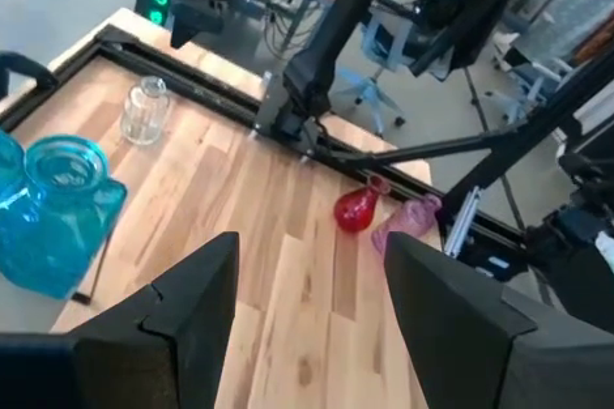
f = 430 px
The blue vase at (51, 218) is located 20.7 centimeters from the end effector's fingertips.
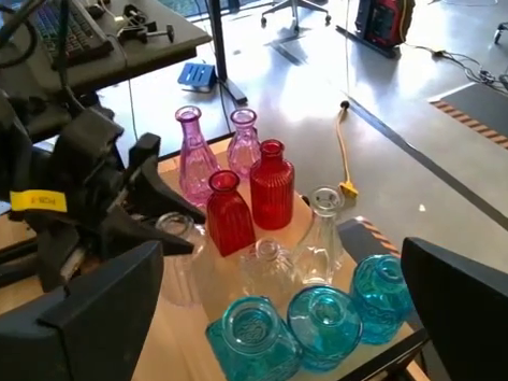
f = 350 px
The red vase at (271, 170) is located 32.3 centimeters from the end effector's fingertips.
